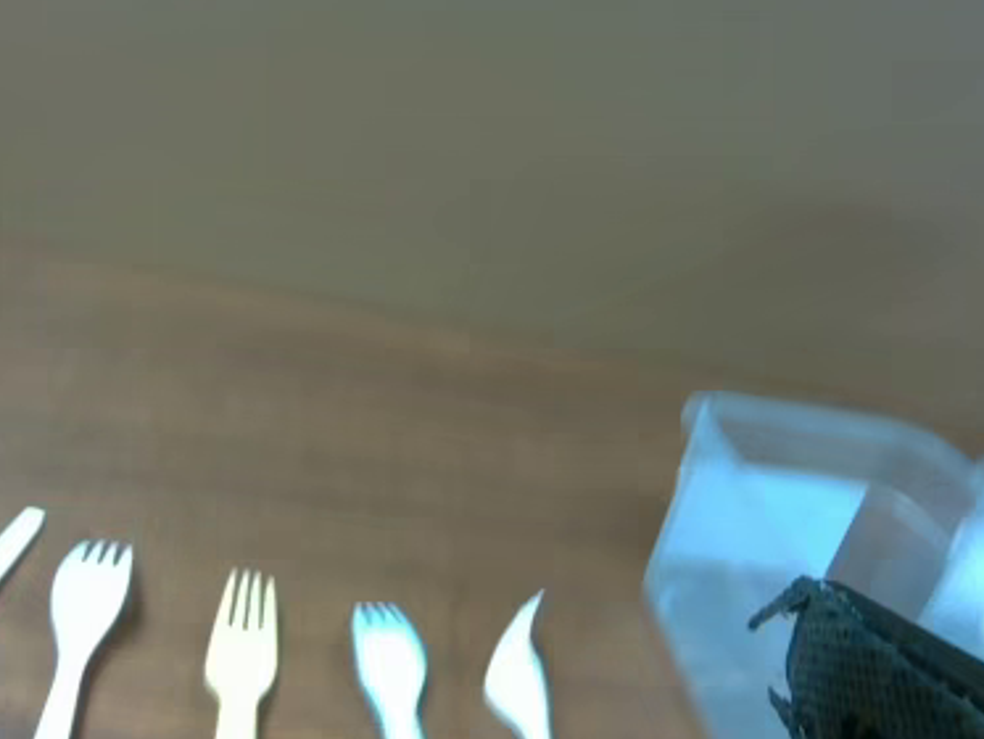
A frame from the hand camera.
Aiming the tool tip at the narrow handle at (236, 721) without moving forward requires 5.2 cm to the left and 18.6 cm down.
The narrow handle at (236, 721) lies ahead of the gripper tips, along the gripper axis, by 13.6 cm.
